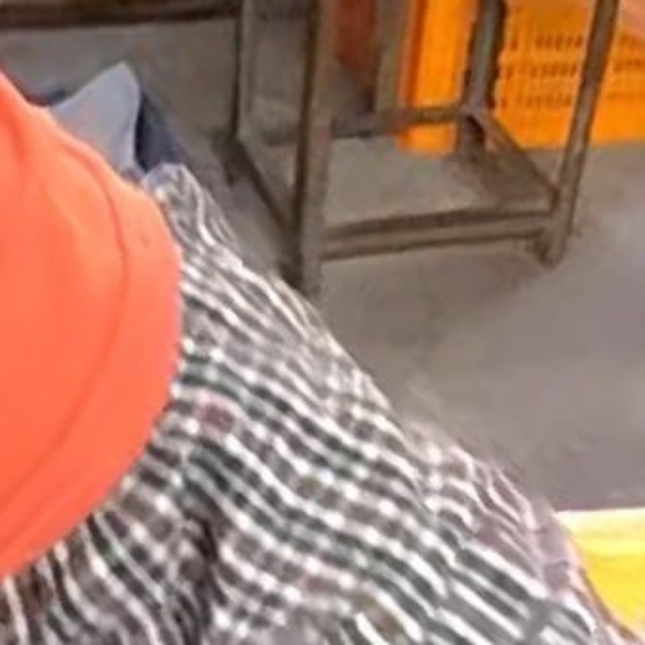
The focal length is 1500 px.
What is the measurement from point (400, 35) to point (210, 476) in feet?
4.83

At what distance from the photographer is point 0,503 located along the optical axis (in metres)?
0.25

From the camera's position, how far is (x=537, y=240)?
5.340 ft

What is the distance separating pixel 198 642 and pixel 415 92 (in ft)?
4.82

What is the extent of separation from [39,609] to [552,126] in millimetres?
1455

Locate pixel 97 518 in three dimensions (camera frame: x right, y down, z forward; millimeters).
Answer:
(-40, 35, 265)

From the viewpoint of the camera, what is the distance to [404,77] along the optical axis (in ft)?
5.63

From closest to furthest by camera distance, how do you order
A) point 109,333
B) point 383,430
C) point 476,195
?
1. point 109,333
2. point 383,430
3. point 476,195

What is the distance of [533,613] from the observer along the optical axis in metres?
0.30

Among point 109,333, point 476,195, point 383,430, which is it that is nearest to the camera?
point 109,333

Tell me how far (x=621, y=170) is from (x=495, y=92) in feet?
0.55

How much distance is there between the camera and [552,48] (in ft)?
5.43

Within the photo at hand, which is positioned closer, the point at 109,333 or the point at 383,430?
the point at 109,333

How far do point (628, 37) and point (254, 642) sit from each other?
1.47m

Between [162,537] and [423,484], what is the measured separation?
0.06 metres

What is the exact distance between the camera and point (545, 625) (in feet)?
0.98

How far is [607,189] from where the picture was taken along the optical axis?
5.415 ft

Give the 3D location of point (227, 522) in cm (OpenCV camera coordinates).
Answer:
(-1.8, 3.7, 27.6)

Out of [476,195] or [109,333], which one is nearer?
[109,333]

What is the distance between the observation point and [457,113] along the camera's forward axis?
1736 millimetres

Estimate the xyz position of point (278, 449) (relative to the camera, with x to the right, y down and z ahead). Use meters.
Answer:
(-0.008, 0.024, 0.284)

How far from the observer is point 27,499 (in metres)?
0.26
